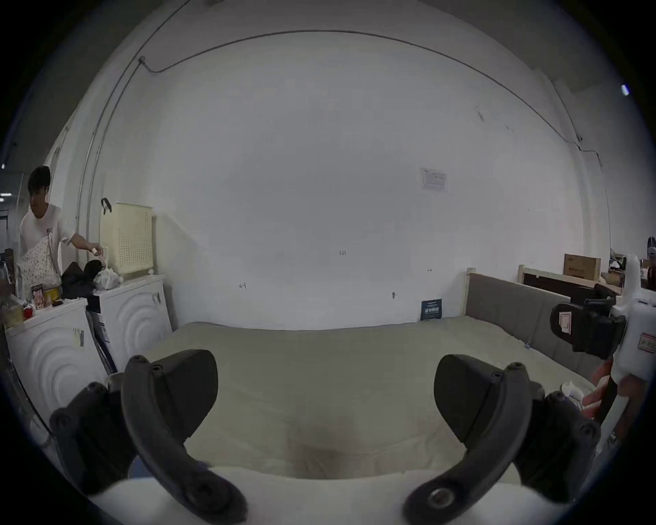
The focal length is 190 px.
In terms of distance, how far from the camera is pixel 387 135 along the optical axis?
1091mm

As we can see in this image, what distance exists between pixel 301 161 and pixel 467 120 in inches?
58.33

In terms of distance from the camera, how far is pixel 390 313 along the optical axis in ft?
4.024

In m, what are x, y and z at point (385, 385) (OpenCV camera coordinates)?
(0.211, 0.452, 0.606)

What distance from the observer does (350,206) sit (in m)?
1.142

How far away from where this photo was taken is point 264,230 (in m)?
1.134

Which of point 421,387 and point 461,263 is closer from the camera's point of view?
point 421,387

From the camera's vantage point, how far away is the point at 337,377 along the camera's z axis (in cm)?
67.2

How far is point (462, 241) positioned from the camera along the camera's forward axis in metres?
1.195

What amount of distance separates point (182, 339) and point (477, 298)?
6.120 ft

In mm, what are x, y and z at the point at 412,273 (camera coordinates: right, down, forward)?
(555, 70, 1208)

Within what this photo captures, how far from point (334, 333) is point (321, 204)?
2.531 ft

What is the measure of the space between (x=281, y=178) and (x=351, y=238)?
0.575 meters

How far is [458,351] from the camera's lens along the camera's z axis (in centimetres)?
73.8

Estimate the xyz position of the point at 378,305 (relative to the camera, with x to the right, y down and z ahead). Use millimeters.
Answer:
(322, 273, 1216)

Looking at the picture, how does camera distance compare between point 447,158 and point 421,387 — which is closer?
point 421,387

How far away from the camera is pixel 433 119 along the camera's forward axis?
107.5 cm

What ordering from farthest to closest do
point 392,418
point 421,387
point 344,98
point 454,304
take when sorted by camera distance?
point 454,304 → point 344,98 → point 421,387 → point 392,418

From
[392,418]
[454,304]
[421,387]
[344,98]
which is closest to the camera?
[392,418]

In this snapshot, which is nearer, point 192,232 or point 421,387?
point 421,387

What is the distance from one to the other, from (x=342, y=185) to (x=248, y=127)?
79.3 cm

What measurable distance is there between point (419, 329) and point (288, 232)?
3.275 feet

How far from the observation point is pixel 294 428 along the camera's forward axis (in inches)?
16.41
